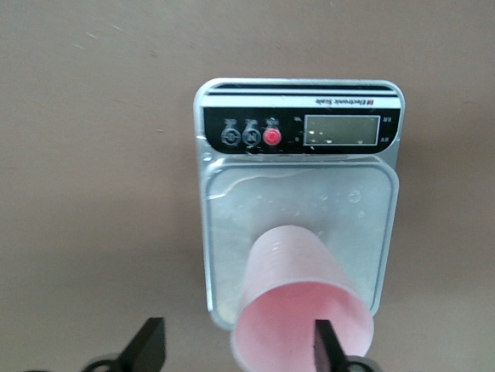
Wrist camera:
<question>Is the pink cup on the gripper's line, within 0.03 metres? True or false?</question>
<answer>false</answer>
<question>What is the current distance between the fingertips and the scale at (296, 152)?</question>
<answer>0.131 metres</answer>
<question>what is distance of the pink cup to the camera</question>
<answer>0.229 metres</answer>
